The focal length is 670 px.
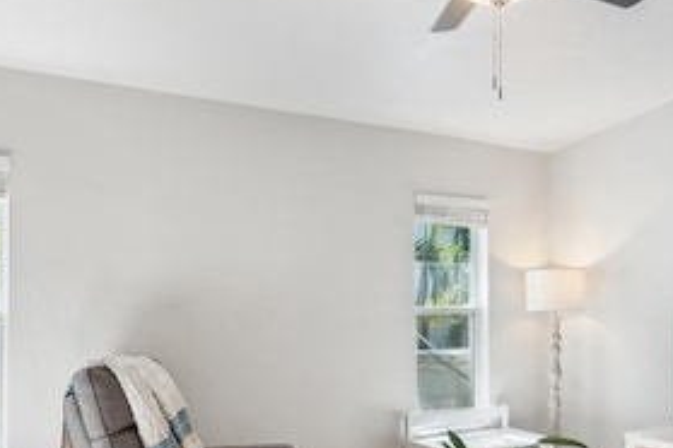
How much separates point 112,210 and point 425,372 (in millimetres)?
2156

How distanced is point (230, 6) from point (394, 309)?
2043mm

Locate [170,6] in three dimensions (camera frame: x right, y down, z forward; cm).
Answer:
(-64, -84, 281)

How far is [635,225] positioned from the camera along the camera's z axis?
4248 mm

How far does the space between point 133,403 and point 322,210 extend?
1.60m

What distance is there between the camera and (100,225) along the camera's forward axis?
3279mm

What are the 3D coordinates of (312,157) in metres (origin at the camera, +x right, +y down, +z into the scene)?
(-0.12, -0.36, 3.92)

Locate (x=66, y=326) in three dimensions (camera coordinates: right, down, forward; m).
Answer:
(-1.24, 0.49, 3.15)

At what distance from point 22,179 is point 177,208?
2.30 ft

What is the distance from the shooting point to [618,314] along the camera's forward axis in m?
4.28

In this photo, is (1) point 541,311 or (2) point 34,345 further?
(1) point 541,311

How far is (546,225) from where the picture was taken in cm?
485

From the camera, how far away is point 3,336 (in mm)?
3055

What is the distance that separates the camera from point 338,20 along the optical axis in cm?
298

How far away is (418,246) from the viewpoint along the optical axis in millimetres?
4336

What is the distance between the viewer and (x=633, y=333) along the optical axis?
417cm

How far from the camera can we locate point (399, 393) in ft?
13.3

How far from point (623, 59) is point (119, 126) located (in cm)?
255

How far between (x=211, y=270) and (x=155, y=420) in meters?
0.94

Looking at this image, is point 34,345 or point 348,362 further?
point 348,362

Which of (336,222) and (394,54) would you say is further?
(336,222)
